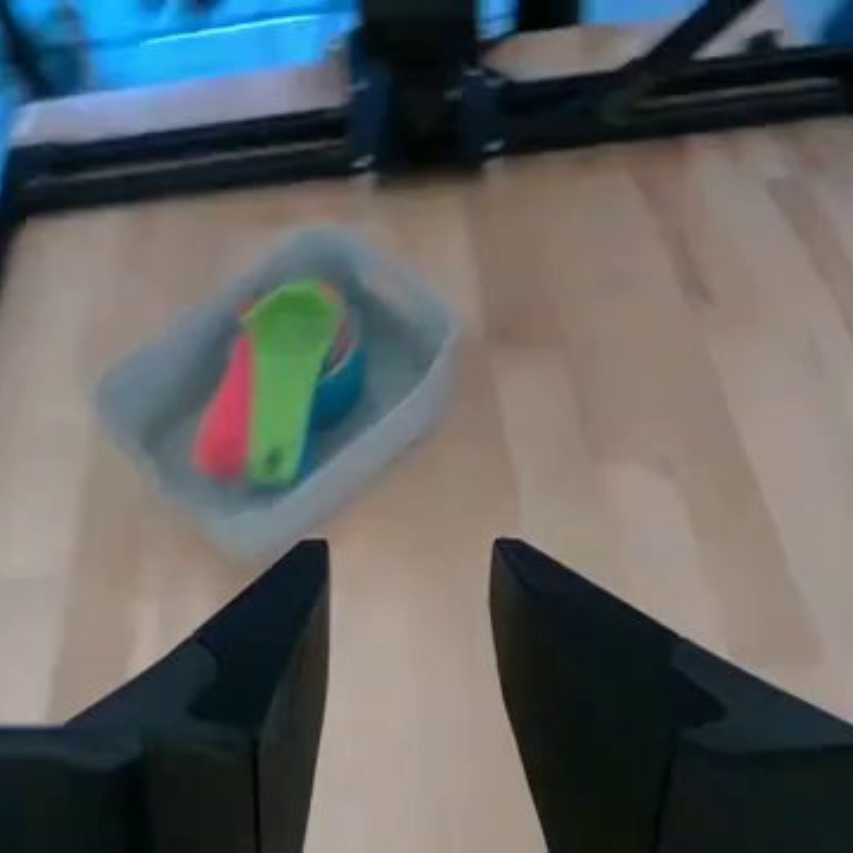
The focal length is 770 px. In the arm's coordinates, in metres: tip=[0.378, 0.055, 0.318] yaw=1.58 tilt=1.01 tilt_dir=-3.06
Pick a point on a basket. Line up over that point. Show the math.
Basket: pixel (373, 437)
Where the gripper would land: below the image
Error right in the image ≈ -0.022 m
Error up in the image ≈ 0.223 m
Image right, in the arm's axes = (cos(yaw), sin(yaw)) = (cos(1.58), sin(1.58)) = (-0.009, 1.000)
Image up, in the arm's axes = (-sin(yaw), cos(yaw)) = (-1.000, -0.009)
Move = error right × image right + error up × image up = -0.022 × (-0.009, 1.000) + 0.223 × (-1.000, -0.009) = (-0.223, -0.024) m
Goal = tip + move = (0.378, 0.055) + (-0.223, -0.024) = (0.155, 0.031) m
Distance to move = √((-0.223)² + (-0.024)²) = 0.224 m
Already lined up (within 0.02 m)? 0.224 ≥ 0.02, so no
